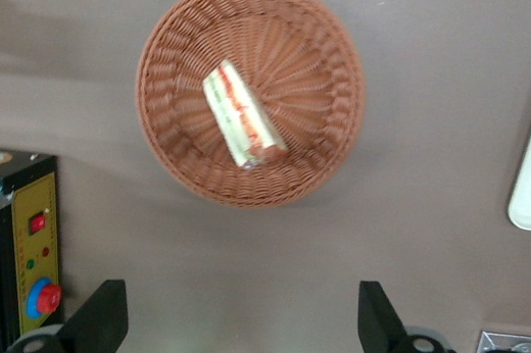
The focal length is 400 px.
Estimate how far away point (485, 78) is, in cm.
53.9
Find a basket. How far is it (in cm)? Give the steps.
Location: (287, 45)
Opposite edges: (169, 11), (332, 174)
Apparent size = √((332 - 169)² + (174 - 11)²) = 231 px
Real size ≈ 29.2 cm
Distance from the camera = focal length · real size / apparent size = 400 · 29.2 / 231 = 50.6 cm
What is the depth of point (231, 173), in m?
0.569
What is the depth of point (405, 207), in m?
0.592
